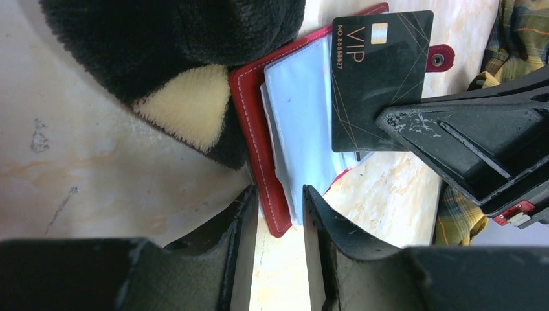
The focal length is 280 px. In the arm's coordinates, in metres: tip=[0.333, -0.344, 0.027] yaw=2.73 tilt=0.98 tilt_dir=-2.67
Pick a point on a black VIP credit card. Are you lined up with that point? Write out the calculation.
Black VIP credit card: pixel (380, 42)
Spot straight below the gripper: (270, 189)
Offset right in the image ≈ 0.060 m
Offset up in the image ≈ 0.081 m
Image right, in the arm's axes = (cos(yaw), sin(yaw)) = (cos(2.73), sin(2.73)) = (-0.916, 0.400)
Image up, in the arm's axes = (-sin(yaw), cos(yaw)) = (-0.400, -0.916)
Move = offset right × image right + offset up × image up = 0.060 × (-0.916, 0.400) + 0.081 × (-0.400, -0.916) = (-0.087, -0.050) m
Target = tip + move = (0.333, -0.344) + (-0.087, -0.050) = (0.246, -0.394) m
Length of the move = √((-0.087)² + (-0.050)²) = 0.100 m
Lined up (within 0.02 m)? 0.100 ≥ 0.02, so no
